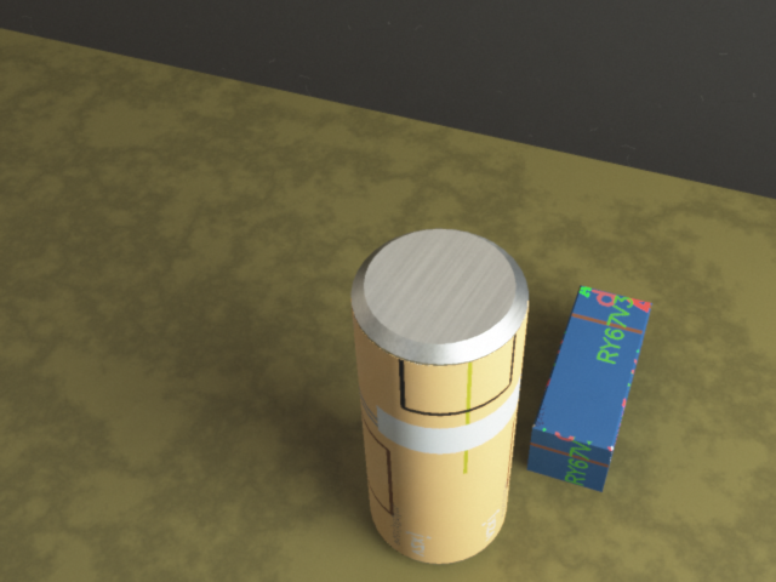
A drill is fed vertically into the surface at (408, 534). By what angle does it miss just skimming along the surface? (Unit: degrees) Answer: 0 deg
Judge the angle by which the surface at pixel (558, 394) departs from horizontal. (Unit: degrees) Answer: 0 deg
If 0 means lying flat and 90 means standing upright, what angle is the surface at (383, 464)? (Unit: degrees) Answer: 90 deg
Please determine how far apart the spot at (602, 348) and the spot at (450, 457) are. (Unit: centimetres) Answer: 11.2 centimeters
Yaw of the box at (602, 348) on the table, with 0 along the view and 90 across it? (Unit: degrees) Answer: 23 deg
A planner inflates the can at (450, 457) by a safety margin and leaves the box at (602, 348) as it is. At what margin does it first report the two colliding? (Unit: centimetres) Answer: 1.3 centimeters
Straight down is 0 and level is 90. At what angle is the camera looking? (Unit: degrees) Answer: 40 deg
